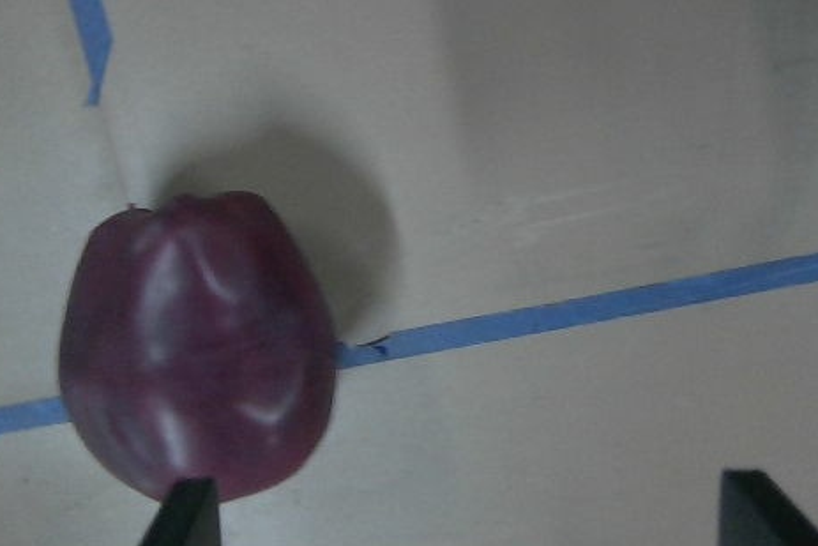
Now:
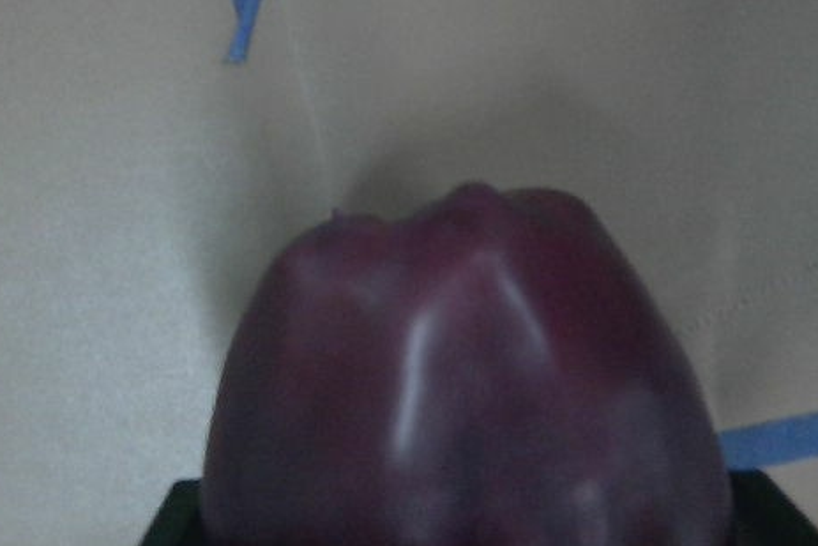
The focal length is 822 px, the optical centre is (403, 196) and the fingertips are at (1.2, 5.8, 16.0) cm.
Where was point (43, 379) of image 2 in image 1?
out of view
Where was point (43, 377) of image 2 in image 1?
out of view
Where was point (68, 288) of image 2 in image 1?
[0, 238]
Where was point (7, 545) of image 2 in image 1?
out of view
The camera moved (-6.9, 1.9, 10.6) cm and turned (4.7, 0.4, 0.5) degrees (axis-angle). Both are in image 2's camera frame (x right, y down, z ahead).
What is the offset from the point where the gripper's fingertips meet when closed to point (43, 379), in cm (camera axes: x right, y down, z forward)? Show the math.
Match in image 1: out of view, so can't triangulate
Depth by eye ≈ 16.8 cm
Right of the camera = (x - centre x) * depth / focal length = (43 - 403) * 16.8 / 822 = -7.4 cm
Down from the camera = (y - centre y) * depth / focal length = (379 - 196) * 16.8 / 822 = 3.7 cm
Offset = (right, down, depth) - fingertips = (-7.4, 3.7, 16.8) - (1.2, 5.8, 16.0) = (-8.6, -2.1, 0.8) cm
Between the fingers? no
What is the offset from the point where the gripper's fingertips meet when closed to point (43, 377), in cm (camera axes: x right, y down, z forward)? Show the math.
Match in image 1: out of view, so can't triangulate
Depth by eye ≈ 16.8 cm
Right of the camera = (x - centre x) * depth / focal length = (43 - 403) * 16.8 / 822 = -7.4 cm
Down from the camera = (y - centre y) * depth / focal length = (377 - 196) * 16.8 / 822 = 3.7 cm
Offset = (right, down, depth) - fingertips = (-7.4, 3.7, 16.8) - (1.2, 5.8, 16.0) = (-8.6, -2.1, 0.8) cm
Between the fingers? no
